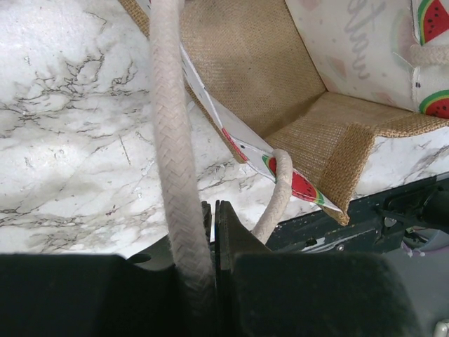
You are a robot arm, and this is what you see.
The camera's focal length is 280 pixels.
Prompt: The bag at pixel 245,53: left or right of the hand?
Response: Right.

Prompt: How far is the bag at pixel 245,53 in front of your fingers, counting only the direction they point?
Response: ~180mm.

